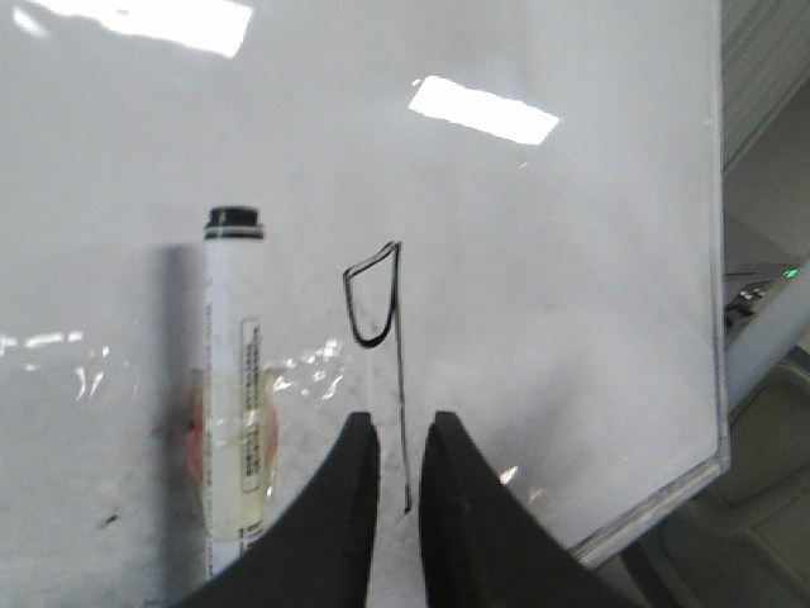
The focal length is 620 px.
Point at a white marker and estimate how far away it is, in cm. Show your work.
Position in the image: (234, 471)
Endpoints: (205, 392), (263, 392)
Span in pixels = 263 - 205 = 58 px
Actual span: about 1.5 cm
Distance = focal length * actual span / span in pixels = 620 * 1.5 / 58 = 16.0 cm
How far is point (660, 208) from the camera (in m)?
0.473
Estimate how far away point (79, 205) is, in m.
0.157
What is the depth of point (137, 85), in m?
0.169
